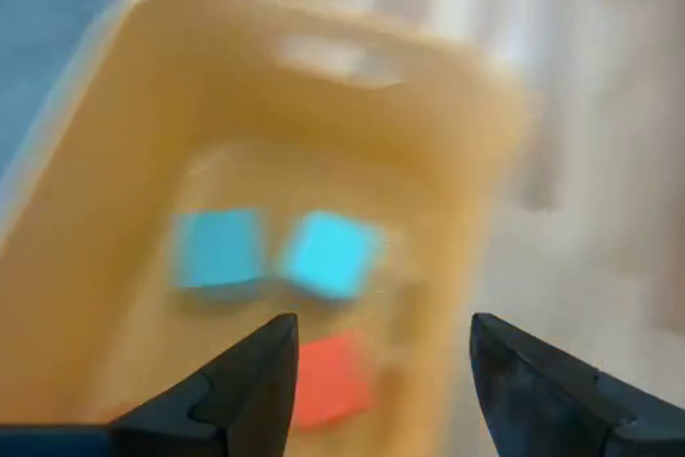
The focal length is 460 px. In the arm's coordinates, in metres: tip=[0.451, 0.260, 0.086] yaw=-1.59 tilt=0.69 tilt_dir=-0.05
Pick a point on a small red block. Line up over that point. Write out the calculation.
Small red block: pixel (329, 380)
Going straight down, the gripper lands at: (367, 373)
Error right in the picture: about -0.016 m
Error up in the picture: about -0.006 m
Picture right, in the arm's axes = (cos(yaw), sin(yaw)) = (cos(-1.59), sin(-1.59)) = (-0.019, -1.000)
Picture up, in the arm's axes = (-sin(yaw), cos(yaw)) = (1.000, -0.019)
Move = error right * picture right + error up * picture up = -0.016 * (-0.019, -1.000) + (-0.006) * (1.000, -0.019) = (-0.006, 0.016) m
Target = tip + move = (0.451, 0.260) + (-0.006, 0.016) = (0.445, 0.276) m
Distance to move = sqrt((-0.006)^2 + 0.016^2) = 0.017 m
Already lined up (within 0.02 m)? 0.017 < 0.02, so yes
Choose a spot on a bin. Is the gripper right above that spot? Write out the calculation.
Bin: pixel (485, 169)
Going straight down, the gripper lands at: (367, 373)
Error right in the picture: about 0.043 m
Error up in the picture: about 0.069 m
Picture right, in the arm's axes = (cos(yaw), sin(yaw)) = (cos(-1.59), sin(-1.59)) = (-0.019, -1.000)
Picture up, in the arm's axes = (-sin(yaw), cos(yaw)) = (1.000, -0.019)
Move = error right * picture right + error up * picture up = 0.043 * (-0.019, -1.000) + 0.069 * (1.000, -0.019) = (0.068, -0.044) m
Target = tip + move = (0.451, 0.260) + (0.068, -0.044) = (0.519, 0.216) m
Distance to move = sqrt(0.068^2 + (-0.044)^2) = 0.081 m
Lined up (within 0.02 m)? 0.081 >= 0.02, so no
